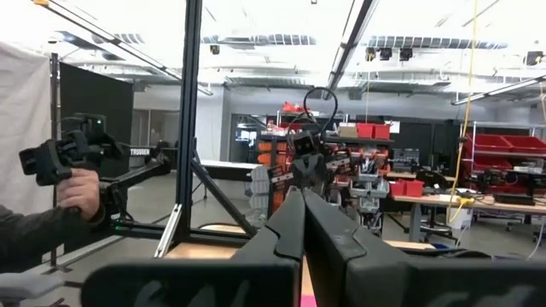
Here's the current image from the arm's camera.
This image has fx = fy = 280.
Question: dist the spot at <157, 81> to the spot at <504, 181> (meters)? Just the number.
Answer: 5.04

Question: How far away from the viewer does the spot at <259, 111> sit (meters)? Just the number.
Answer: 4.76

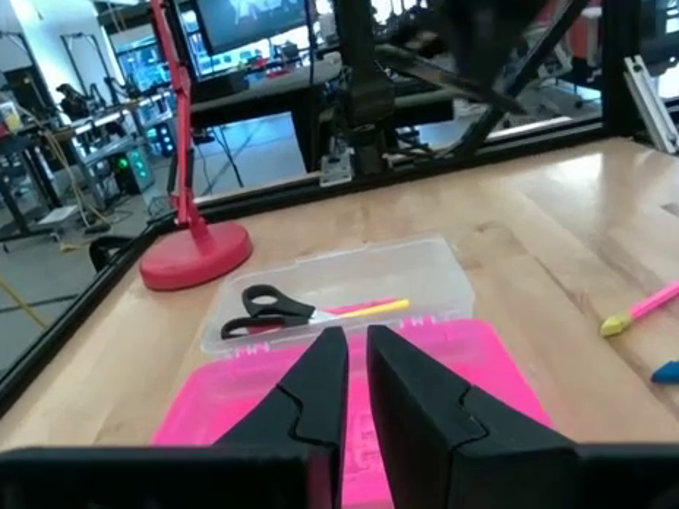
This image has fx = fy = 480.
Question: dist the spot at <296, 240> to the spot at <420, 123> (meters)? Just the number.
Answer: 0.55

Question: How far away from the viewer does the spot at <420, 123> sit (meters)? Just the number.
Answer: 1.05

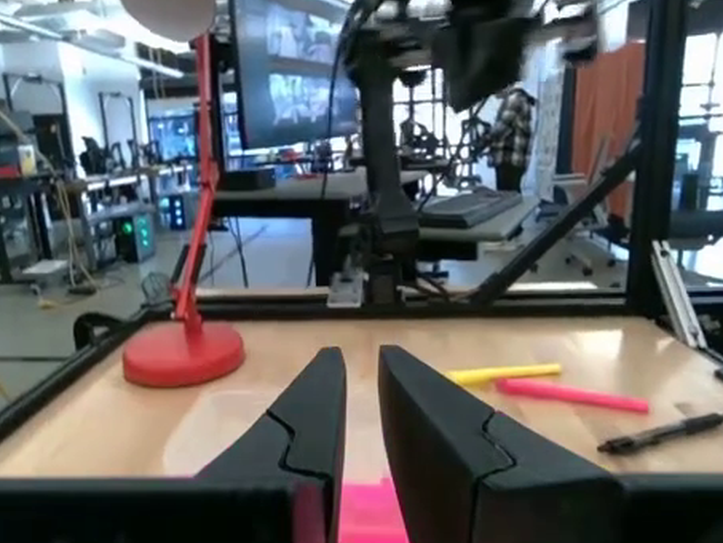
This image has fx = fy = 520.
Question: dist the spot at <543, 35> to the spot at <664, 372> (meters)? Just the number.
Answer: 0.39

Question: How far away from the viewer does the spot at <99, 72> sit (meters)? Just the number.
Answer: 4.98

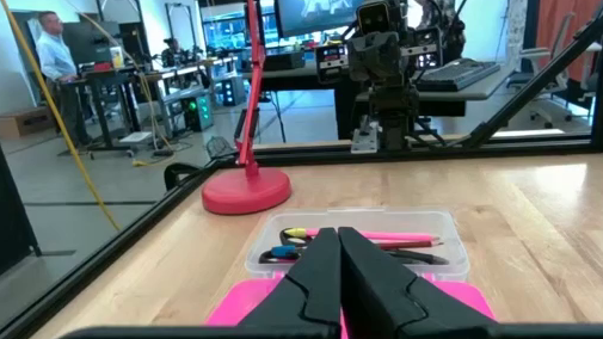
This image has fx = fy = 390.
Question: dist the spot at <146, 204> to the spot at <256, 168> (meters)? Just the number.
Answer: 2.61

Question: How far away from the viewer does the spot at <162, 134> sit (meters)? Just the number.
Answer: 4.53

